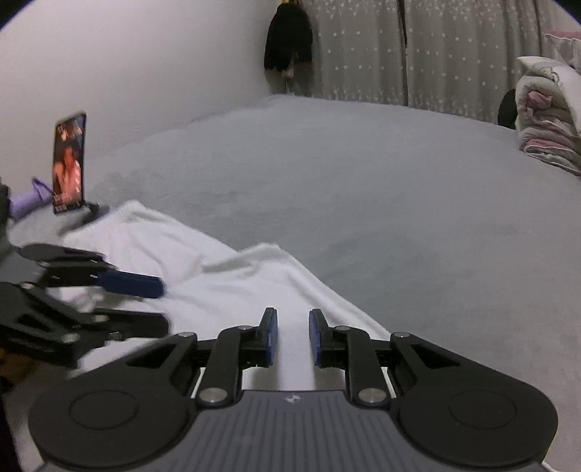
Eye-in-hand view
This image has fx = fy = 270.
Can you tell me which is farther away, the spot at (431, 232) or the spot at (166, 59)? The spot at (166, 59)
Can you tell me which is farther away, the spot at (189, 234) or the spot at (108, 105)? The spot at (108, 105)
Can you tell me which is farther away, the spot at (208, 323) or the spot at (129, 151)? The spot at (129, 151)
